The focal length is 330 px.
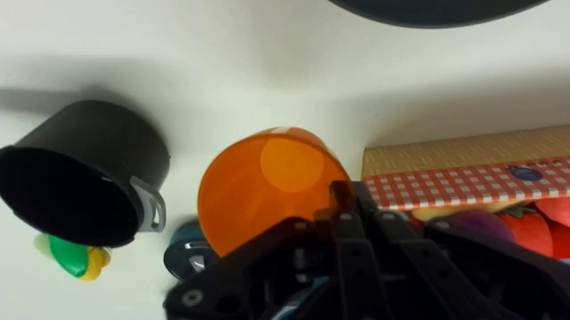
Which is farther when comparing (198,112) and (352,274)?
(198,112)

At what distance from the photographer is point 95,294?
1.659 ft

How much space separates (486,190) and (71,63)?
33.2 centimetres

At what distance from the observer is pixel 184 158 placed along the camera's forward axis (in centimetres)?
32.8

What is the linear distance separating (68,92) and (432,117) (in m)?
0.318

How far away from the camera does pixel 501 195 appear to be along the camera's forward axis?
22.7 centimetres

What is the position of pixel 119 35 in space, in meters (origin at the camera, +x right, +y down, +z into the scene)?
(-0.127, -0.096, 0.250)

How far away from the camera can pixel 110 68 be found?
267mm

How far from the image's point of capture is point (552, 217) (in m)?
0.266

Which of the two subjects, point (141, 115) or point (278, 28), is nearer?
point (278, 28)

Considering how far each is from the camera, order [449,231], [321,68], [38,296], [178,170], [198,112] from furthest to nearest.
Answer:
1. [38,296]
2. [178,170]
3. [198,112]
4. [321,68]
5. [449,231]

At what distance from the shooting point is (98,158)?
232 mm

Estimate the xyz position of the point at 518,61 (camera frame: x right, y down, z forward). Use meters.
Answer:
(0.184, -0.079, 0.260)

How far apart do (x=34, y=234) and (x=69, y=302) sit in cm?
18.2

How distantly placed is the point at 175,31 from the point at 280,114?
0.349 feet

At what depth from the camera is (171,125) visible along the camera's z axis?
302 millimetres

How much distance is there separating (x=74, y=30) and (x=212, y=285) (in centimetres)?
24.9

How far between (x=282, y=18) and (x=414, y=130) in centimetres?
15.6

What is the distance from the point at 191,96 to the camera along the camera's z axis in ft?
0.927

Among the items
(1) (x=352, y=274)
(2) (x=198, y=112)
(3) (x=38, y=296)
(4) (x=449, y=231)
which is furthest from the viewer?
(3) (x=38, y=296)

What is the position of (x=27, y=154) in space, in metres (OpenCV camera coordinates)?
(-0.202, -0.005, 0.255)

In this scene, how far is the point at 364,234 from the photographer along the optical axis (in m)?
0.113

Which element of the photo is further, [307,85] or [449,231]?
[307,85]
